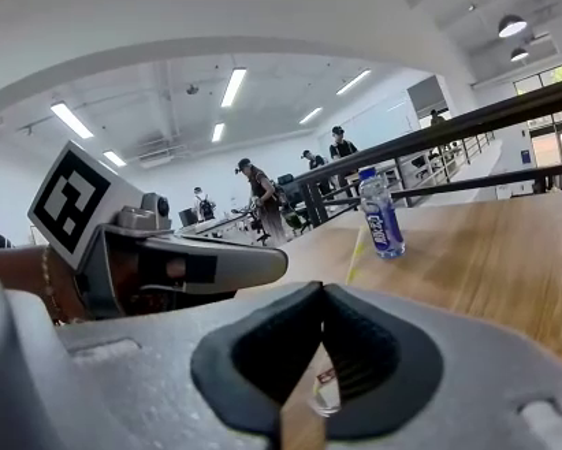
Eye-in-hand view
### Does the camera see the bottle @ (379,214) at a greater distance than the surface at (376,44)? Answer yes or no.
No.

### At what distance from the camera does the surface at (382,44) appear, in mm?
1829 millimetres.

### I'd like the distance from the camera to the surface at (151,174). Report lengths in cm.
483 centimetres.

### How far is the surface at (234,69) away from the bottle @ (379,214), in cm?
326 centimetres.

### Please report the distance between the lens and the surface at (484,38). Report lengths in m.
2.03 metres.

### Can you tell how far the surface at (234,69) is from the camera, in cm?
255 centimetres.

